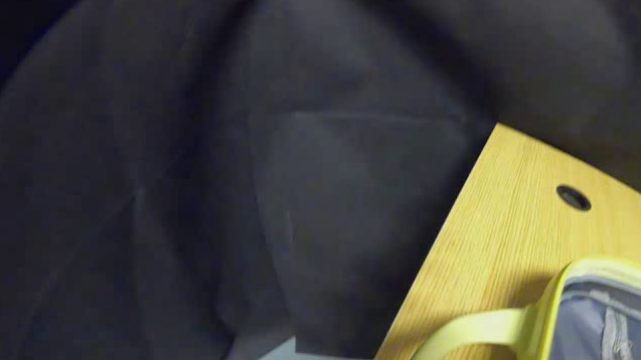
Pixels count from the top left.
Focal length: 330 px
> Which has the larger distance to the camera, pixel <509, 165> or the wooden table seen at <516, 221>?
Pixel <509, 165>.
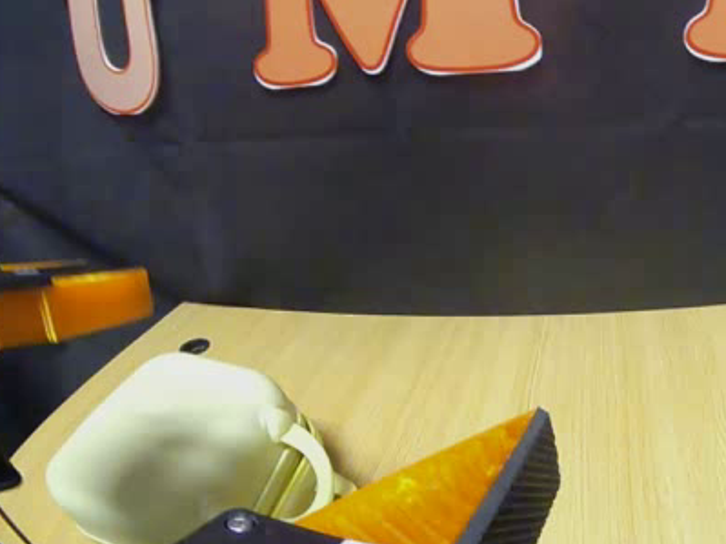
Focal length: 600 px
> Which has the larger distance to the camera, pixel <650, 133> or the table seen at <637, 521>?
Pixel <650, 133>.
